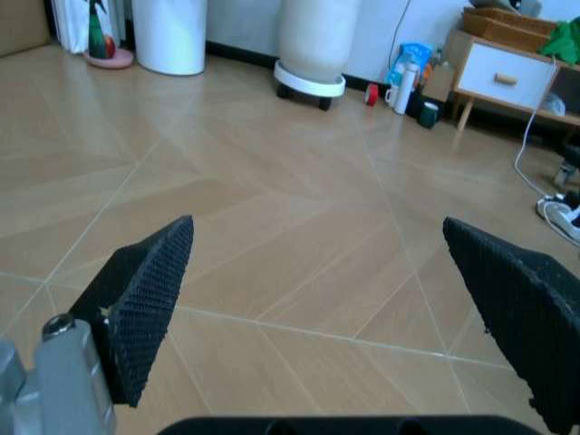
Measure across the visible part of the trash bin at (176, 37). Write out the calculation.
Real span: about 34.3 cm
Opposite edges: (135, 37), (205, 37)
Span in pixels = 205 - 135 = 70 px
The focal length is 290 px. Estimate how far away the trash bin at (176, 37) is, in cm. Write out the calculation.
Depth = focal length * real span / span in pixels = 290 * 34.3 / 70 = 142.1 cm
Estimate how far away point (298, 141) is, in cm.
123.5
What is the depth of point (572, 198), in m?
1.195
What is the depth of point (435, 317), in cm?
69.7
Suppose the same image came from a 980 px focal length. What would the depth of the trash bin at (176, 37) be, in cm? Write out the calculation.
Depth = focal length * real span / span in pixels = 980 * 34.3 / 70 = 480.2 cm
